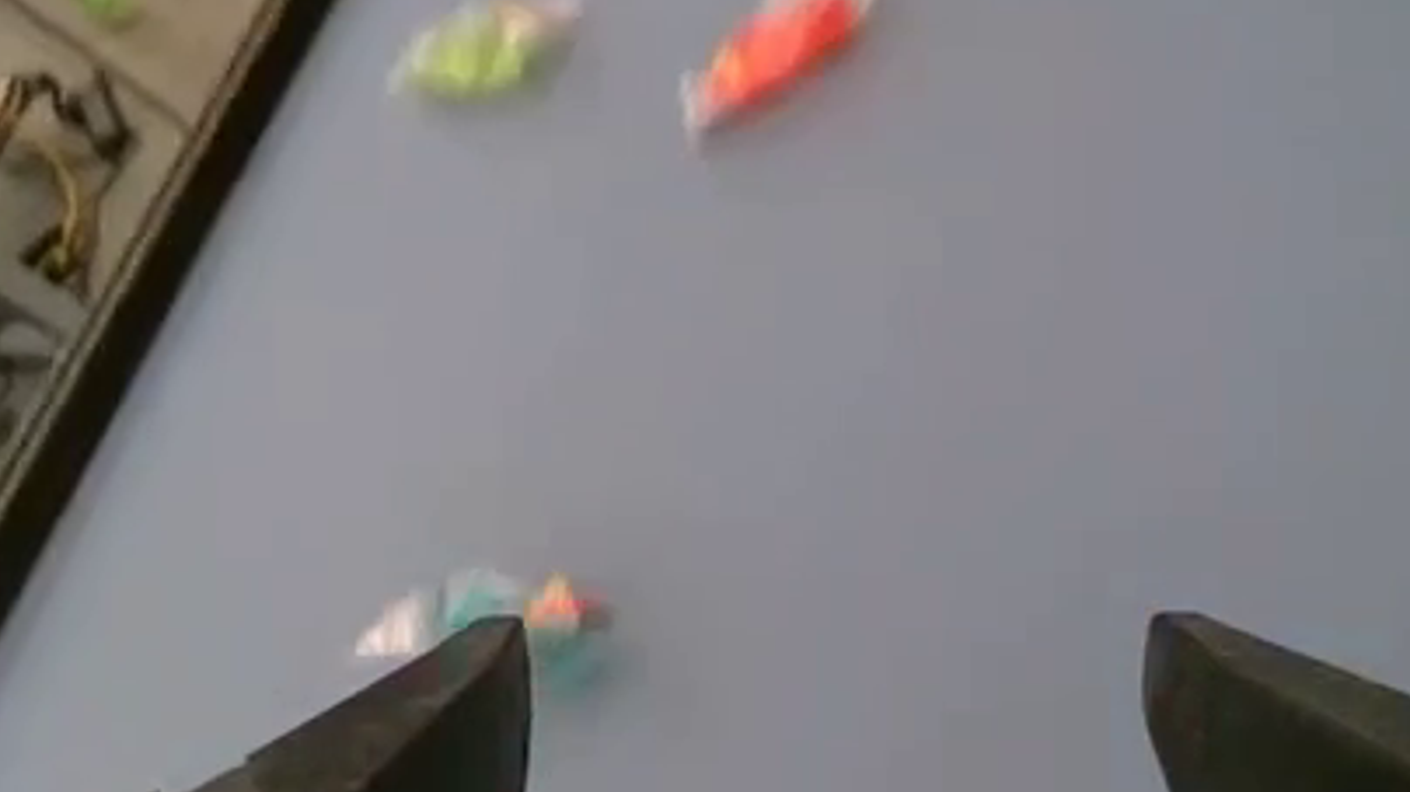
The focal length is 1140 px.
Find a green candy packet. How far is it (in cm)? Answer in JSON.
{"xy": [483, 54], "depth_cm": 38.6}
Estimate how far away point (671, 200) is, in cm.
32.3
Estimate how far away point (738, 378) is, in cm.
28.1
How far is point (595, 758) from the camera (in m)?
0.249
